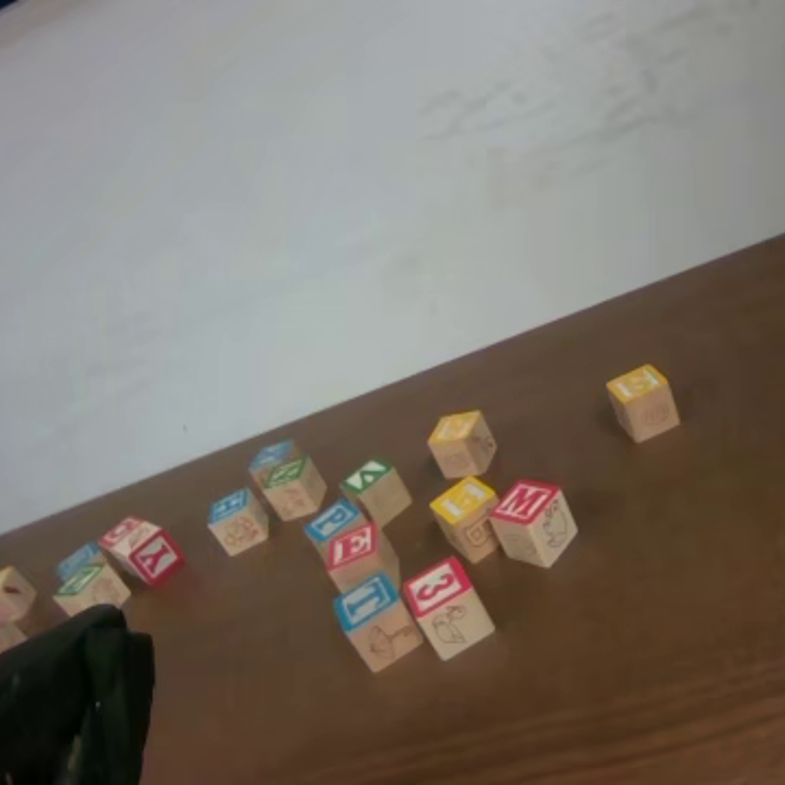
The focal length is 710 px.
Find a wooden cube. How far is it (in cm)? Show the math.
Pixel: (465, 504)
Opposite edges: (451, 487), (494, 550)
Apparent size = √((494 - 451)² + (550 - 487)²) = 76 px
Actual size ≈ 4.2 cm
Depth = focal length · actual size / apparent size = 710 · 4.2 / 76 = 39.2 cm
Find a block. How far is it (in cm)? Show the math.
Pixel: (378, 624)
Opposite edges: (357, 588), (398, 657)
Apparent size = √((398 - 357)² + (657 - 588)²) = 80 px
Actual size ≈ 4.0 cm
Depth = focal length · actual size / apparent size = 710 · 4.0 / 80 = 35.5 cm
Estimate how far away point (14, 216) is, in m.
0.577
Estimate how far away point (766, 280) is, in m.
0.541
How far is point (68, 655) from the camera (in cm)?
7.7
